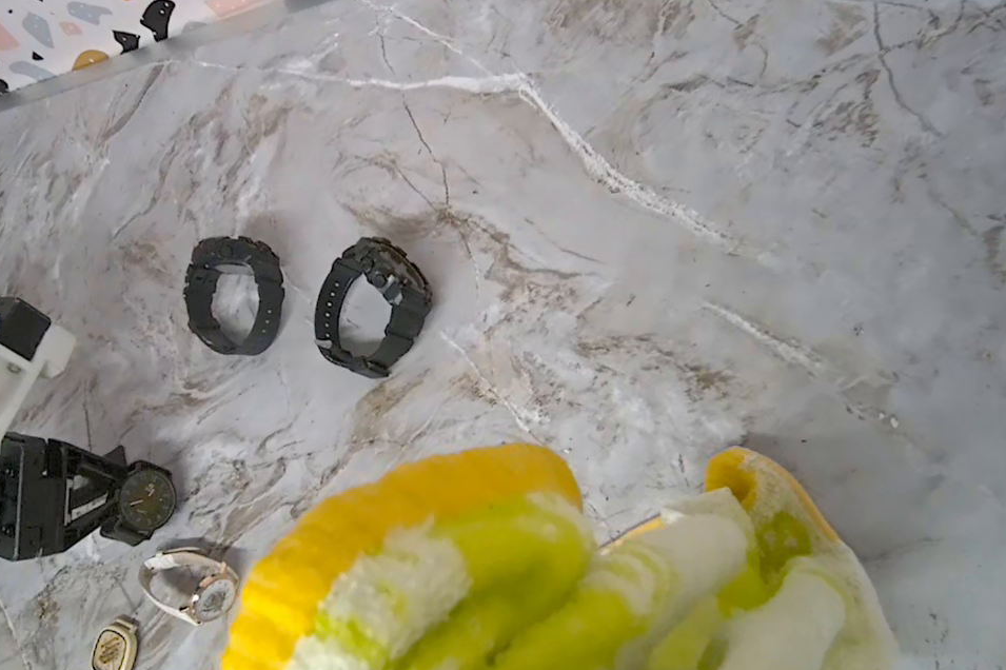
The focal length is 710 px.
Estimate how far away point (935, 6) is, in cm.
38.2
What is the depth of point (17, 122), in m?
0.725
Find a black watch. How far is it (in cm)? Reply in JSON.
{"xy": [371, 260], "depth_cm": 42.7}
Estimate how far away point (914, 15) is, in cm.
38.5
